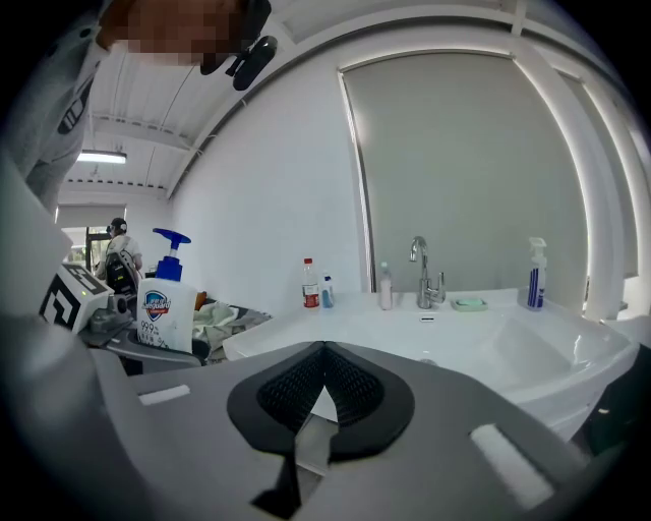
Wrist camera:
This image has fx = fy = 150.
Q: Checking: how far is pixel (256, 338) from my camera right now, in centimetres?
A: 39.4 cm
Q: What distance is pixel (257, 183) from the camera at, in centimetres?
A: 95.9 cm
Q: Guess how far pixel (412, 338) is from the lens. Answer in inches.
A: 14.1 in
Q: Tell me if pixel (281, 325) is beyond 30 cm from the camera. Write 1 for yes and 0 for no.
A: 1
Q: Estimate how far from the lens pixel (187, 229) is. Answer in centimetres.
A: 175.2 cm
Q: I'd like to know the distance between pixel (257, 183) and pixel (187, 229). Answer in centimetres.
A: 171.6 cm
